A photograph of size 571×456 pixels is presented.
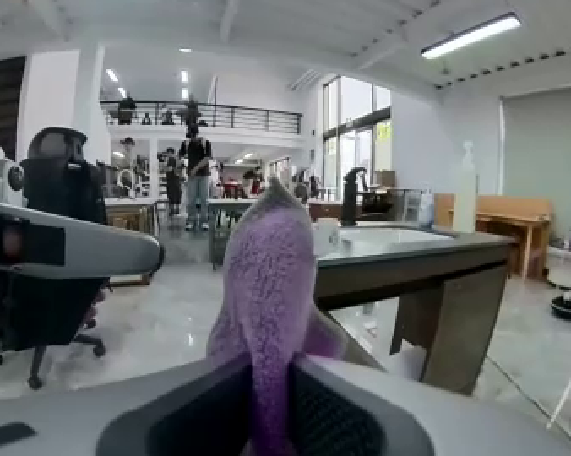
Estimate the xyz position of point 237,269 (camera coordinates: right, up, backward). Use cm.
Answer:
(-2.1, -1.8, -11.1)

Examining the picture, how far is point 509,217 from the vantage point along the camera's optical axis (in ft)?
8.579

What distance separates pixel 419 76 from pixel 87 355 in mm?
5413

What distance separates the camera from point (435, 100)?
13.231 ft

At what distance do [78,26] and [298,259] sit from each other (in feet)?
12.549

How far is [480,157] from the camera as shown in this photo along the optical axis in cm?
349.5

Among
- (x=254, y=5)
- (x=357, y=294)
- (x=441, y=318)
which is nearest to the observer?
(x=357, y=294)

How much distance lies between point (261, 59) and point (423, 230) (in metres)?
3.172

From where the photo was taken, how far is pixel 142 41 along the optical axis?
7.543 feet

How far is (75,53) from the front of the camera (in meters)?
2.243

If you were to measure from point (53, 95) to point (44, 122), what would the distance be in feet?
1.188

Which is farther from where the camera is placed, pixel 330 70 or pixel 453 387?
pixel 330 70

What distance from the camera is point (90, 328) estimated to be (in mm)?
1364

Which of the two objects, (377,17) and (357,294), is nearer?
(357,294)

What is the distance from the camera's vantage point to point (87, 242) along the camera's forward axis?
110mm

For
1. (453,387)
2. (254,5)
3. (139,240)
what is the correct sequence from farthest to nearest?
(254,5) > (453,387) > (139,240)

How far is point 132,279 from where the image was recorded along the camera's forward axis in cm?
219.4

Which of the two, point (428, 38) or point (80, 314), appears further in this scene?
point (428, 38)

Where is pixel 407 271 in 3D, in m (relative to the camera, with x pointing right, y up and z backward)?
(0.253, -0.089, -0.499)

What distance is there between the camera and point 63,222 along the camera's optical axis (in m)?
0.103

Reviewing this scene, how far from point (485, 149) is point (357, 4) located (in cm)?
291.8

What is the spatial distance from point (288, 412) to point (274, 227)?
0.082 meters

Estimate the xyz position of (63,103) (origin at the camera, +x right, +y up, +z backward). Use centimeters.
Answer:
(-278.8, 158.9, -238.6)
